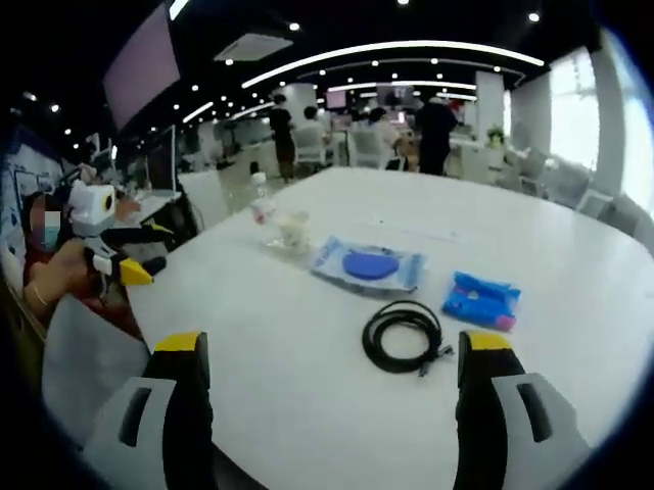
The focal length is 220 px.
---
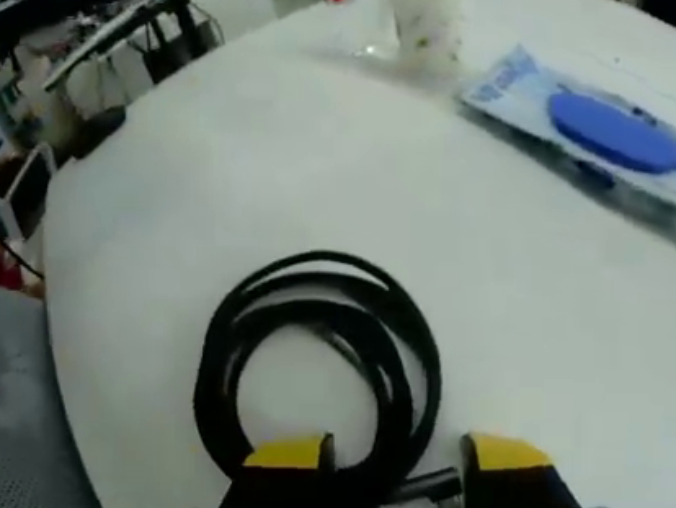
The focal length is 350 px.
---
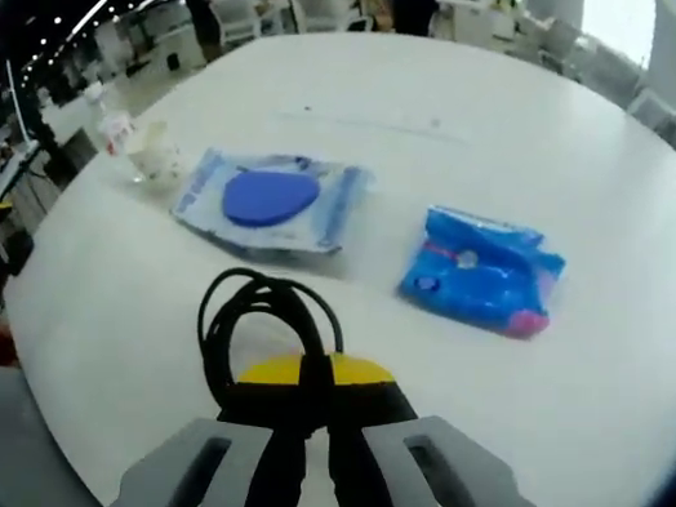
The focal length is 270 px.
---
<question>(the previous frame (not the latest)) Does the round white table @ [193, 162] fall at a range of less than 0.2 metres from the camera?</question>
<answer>Nope.</answer>
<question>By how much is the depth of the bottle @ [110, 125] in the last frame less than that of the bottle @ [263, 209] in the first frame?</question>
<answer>0.22 metres.</answer>
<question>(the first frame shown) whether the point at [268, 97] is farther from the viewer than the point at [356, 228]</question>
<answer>Yep.</answer>
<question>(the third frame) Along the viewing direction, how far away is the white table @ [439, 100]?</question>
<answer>0.38 metres.</answer>
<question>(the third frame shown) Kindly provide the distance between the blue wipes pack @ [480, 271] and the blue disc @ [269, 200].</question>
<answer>0.20 metres.</answer>
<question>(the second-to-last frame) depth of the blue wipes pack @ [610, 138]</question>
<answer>0.16 metres.</answer>
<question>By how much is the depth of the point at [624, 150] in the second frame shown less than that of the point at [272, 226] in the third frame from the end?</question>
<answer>0.47 metres.</answer>
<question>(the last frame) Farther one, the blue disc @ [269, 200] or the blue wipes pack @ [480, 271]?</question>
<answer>The blue disc.</answer>
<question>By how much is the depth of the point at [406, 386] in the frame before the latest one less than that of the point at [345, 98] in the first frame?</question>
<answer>2.77 metres.</answer>
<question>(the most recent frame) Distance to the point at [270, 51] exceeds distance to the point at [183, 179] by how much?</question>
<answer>0.31 metres.</answer>
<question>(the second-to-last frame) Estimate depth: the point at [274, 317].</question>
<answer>0.15 metres.</answer>
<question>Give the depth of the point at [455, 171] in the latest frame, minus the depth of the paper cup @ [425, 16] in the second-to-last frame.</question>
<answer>0.07 metres.</answer>
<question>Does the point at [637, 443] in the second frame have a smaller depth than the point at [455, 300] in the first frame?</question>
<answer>Yep.</answer>
